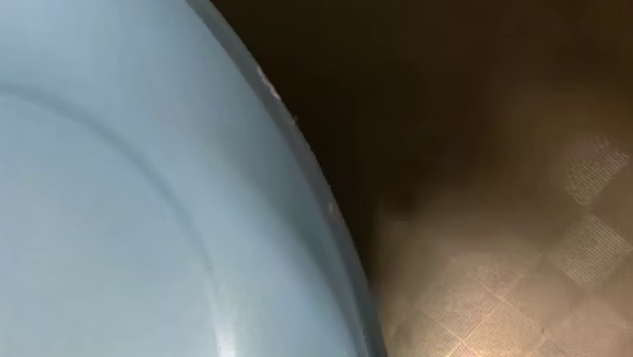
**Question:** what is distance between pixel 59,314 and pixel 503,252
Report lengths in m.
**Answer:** approx. 0.093 metres

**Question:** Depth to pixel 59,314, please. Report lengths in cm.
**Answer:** approx. 13.3 centimetres

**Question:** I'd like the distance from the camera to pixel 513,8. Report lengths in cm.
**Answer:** approx. 11.3 centimetres

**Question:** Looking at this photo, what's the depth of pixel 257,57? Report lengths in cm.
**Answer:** approx. 12.6 centimetres

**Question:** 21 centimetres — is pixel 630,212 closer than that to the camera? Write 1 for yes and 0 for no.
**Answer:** 1

